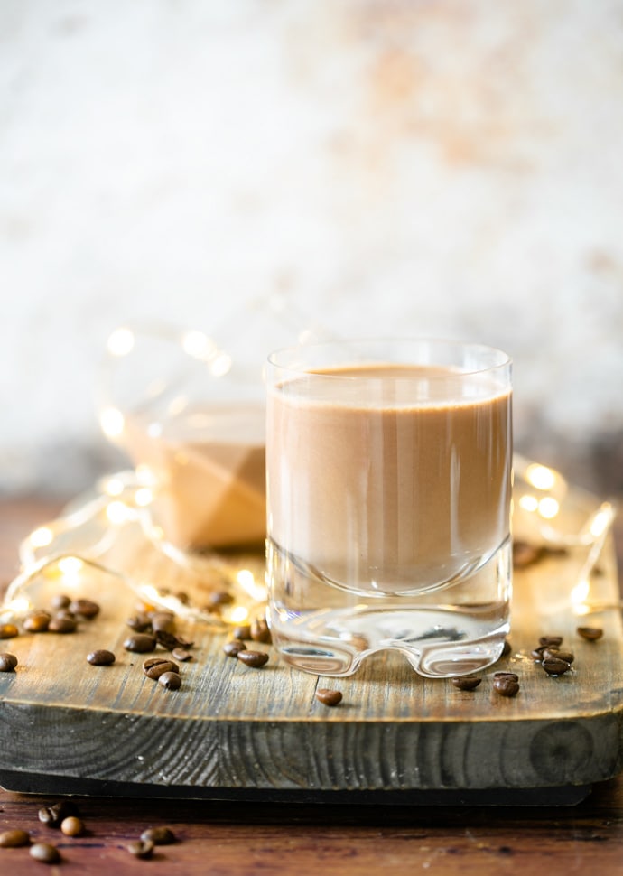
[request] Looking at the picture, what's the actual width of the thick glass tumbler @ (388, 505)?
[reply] approximately 7.3 cm
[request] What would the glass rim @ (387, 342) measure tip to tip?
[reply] approximately 7.9 cm
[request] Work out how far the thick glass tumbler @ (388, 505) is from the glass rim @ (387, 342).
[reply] approximately 8.2 cm
